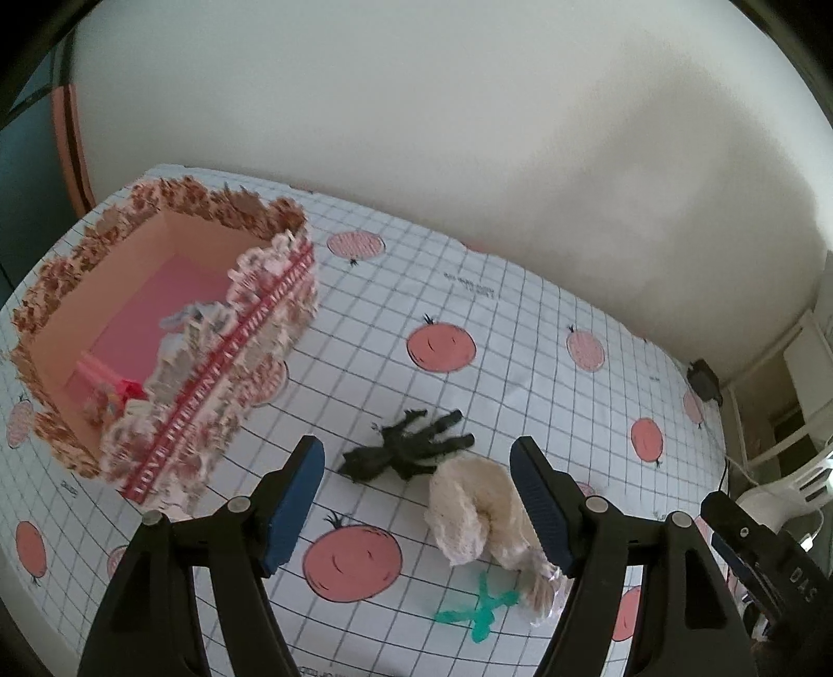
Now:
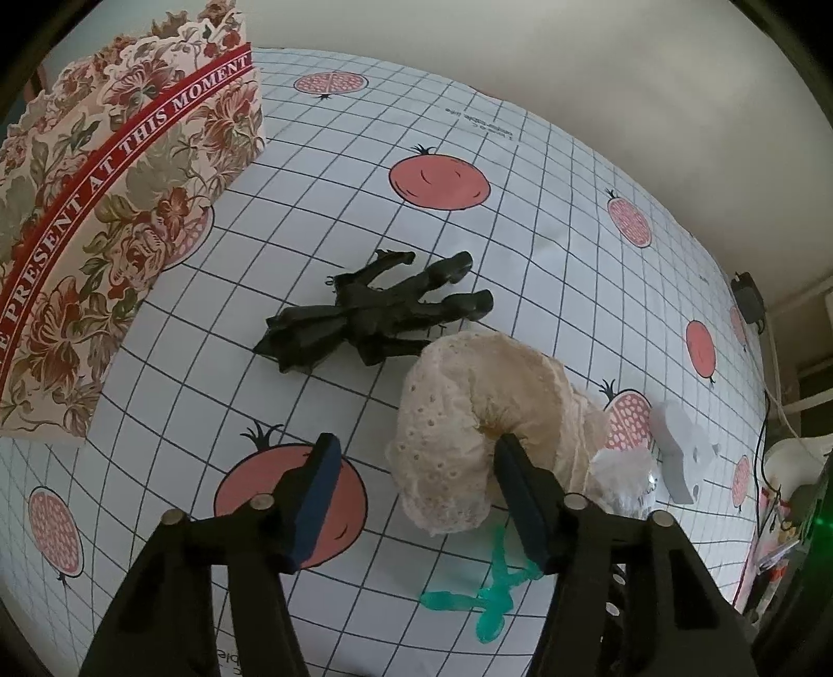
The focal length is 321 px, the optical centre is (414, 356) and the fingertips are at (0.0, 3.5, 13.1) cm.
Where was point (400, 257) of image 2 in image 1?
[418, 414]
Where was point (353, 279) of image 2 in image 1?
[392, 430]
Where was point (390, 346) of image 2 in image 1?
[415, 468]
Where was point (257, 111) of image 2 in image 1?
[315, 292]
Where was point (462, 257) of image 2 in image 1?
[455, 414]
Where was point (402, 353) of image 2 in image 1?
[421, 473]
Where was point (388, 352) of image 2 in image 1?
[413, 472]
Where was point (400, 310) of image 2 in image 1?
[420, 447]
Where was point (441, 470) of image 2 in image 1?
[456, 522]
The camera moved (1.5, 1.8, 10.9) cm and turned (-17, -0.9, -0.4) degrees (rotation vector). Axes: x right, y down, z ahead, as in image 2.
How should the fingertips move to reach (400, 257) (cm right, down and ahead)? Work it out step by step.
Match in image 1: (418, 414)
Lens distortion: small
With the camera's turn undone = (418, 414) rotated by (17, 0.9, 0.4) degrees = (423, 318)
Disparity in y = 318 - 257 = 61 px
Pixels from centre = 318 - 356 = -38 px
Depth = (focal length * move down - pixels from centre * move ahead) / disparity = (321 * 1.8 - (-38) * 10.9) / 61 = (577.8 - (-414.2)) / 61 = 992 / 61 = 16.3 cm
Right of the camera ≈ -0.8 cm
Down from the camera ≈ -5.2 cm
Offset = (right, down, depth) - fingertips = (-0.8, -5.2, 16.3) - (0.0, 3.5, 13.1) = (-0.8, -8.7, 3.2) cm
Would closing now pinch that exact spot? no
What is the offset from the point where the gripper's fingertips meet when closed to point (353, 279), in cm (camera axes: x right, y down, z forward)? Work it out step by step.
Match in image 1: (392, 430)
Lens distortion: too large to triangulate
Depth ≈ 14.1 cm
Right of the camera ≈ -2.8 cm
Down from the camera ≈ -3.5 cm
Offset = (right, down, depth) - fingertips = (-2.8, -3.5, 14.1) - (0.0, 3.5, 13.1) = (-2.8, -7.0, 1.0) cm
Would closing now pinch that exact spot? no
